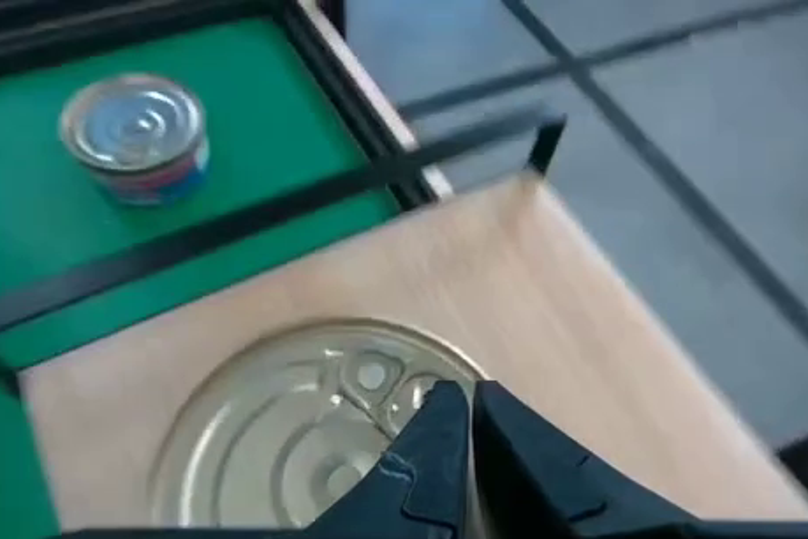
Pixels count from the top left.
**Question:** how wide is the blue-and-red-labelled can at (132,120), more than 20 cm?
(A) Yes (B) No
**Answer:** B

